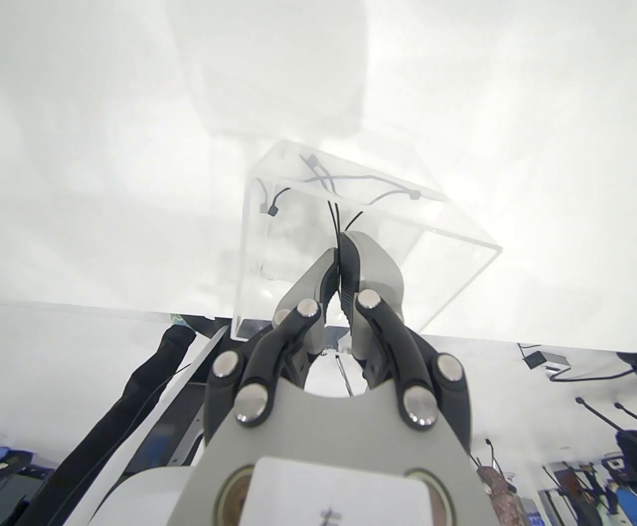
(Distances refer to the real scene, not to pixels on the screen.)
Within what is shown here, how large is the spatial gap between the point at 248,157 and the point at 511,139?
0.122 meters

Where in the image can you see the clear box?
[448,259]

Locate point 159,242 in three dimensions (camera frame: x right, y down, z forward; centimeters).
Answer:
(-10.6, -0.2, 13.2)

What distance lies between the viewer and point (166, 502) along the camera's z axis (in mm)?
214

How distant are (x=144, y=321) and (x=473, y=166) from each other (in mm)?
1715

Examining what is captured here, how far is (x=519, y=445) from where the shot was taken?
8.513 ft

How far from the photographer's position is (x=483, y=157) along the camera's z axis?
4.15 inches

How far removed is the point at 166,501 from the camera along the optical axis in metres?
0.214

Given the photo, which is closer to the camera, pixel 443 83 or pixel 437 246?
pixel 443 83

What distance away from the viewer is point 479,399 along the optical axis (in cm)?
196.4

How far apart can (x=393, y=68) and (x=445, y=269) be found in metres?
0.117

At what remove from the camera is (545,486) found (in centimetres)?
300.1

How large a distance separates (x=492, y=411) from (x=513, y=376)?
65.8cm

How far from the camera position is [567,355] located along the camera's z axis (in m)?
1.585

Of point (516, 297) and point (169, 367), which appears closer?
point (516, 297)

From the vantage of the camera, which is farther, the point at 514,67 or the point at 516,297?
the point at 516,297

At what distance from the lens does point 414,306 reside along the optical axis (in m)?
0.170

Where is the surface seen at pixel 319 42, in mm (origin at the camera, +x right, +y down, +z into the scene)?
(-7, -74, 80)

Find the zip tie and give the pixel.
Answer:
(338, 238)
